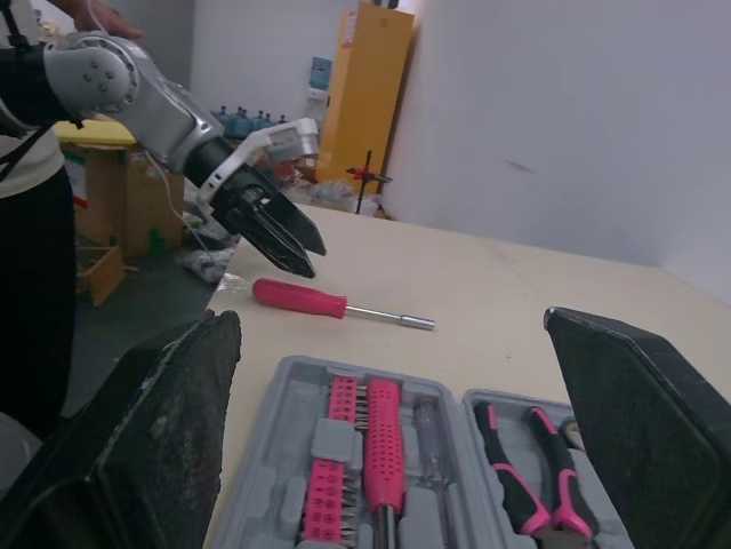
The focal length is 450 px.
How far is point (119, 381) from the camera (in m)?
0.063
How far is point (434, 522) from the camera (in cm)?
20.8
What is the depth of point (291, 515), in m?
0.198
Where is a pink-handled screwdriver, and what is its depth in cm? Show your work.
Position in the image: (270, 292)
Endpoints: (252, 288), (433, 328)
Size in pixels = √((433 − 252)² + (328 − 288)²) = 185 px
Real size ≈ 17.1 cm
Depth = focal length × real size / size in pixels = 450 × 17.1 / 185 = 41.6 cm
